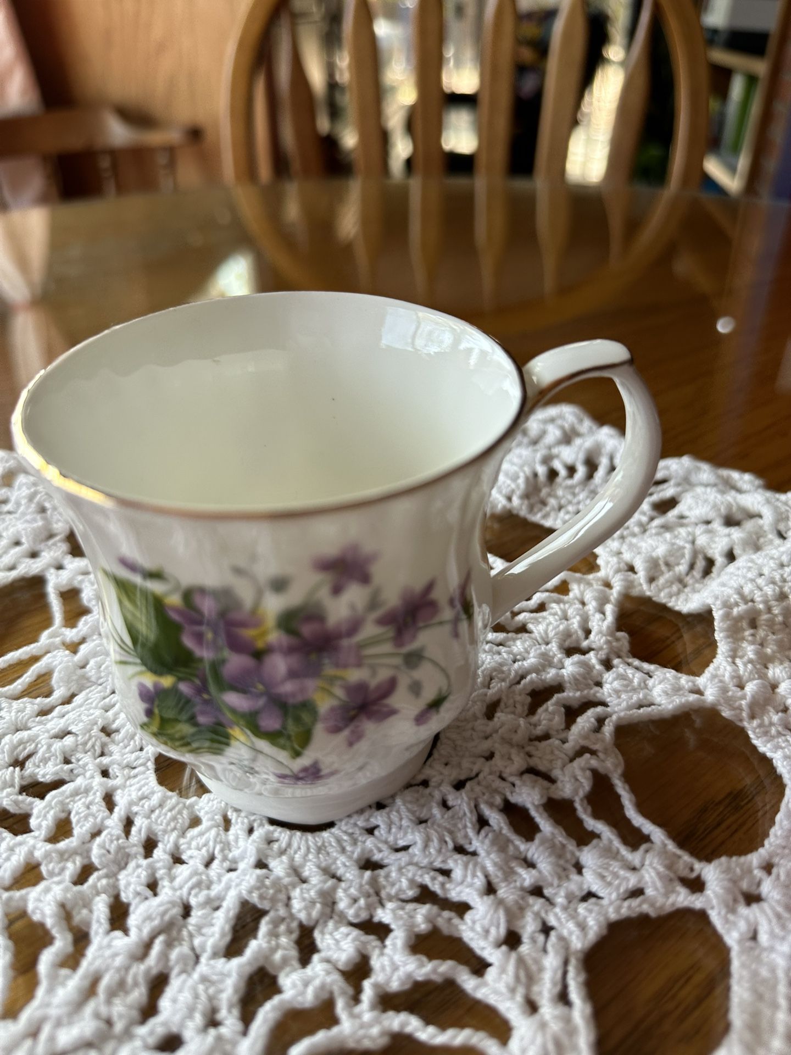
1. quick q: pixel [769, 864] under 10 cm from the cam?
no
